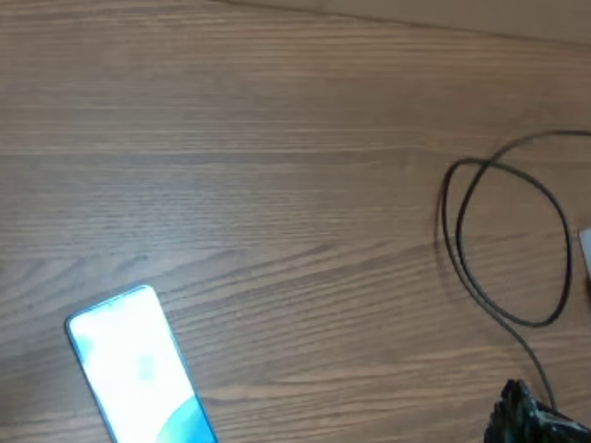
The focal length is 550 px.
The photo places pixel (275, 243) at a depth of 20.8 in.
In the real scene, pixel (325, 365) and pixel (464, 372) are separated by 6.5 in, point to point.
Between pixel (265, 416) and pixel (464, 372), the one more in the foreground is pixel (265, 416).
